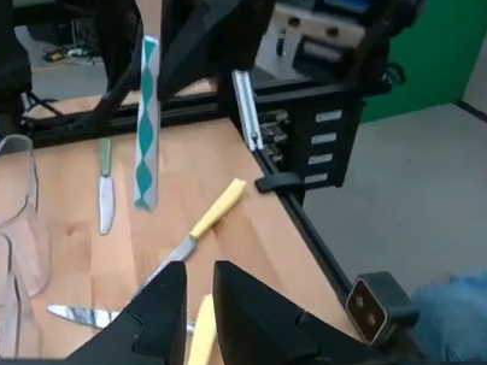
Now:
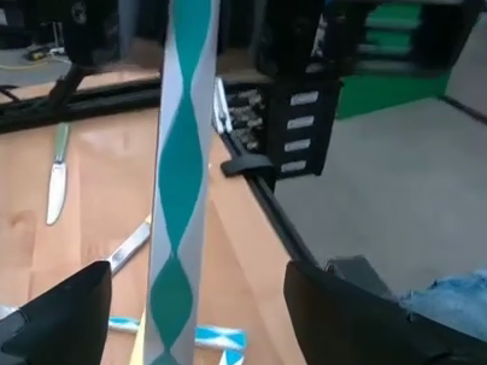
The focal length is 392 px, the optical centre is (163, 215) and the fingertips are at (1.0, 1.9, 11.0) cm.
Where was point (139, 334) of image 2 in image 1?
[195, 335]
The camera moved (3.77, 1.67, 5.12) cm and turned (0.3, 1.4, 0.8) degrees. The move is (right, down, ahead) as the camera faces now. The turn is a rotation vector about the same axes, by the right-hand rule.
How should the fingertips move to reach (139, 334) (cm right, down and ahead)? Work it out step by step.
Same point in image 1: (195, 335)
Lens distortion: small
Corrected for the turn = (195, 335) rotated by (-0.3, -1.4, -0.8) degrees = (187, 337)
Parallax in x = 187 - 139 = 48 px
Pixels from centre = 187 - 163 = 24 px
Depth = (focal length * move right - pixels from centre * move ahead) / parallax = (392 * 3.77 - 24 * 5.12) / 48 = (1477.84 - 122.88) / 48 = 1354.96 / 48 = 28.2 cm
Right of the camera = (x - centre x) * depth / focal length = (139 - 163) * 28.2 / 392 = -1.7 cm
Down from the camera = (y - centre y) * depth / focal length = (334 - 215) * 28.2 / 392 = 8.6 cm
From the fingertips = (right, down, depth) - fingertips = (-1.7, 8.6, 28.2) - (1.0, 1.9, 11.0) = (-2.7, 6.7, 17.2) cm
If I closed now, would that point be between the fingertips? no
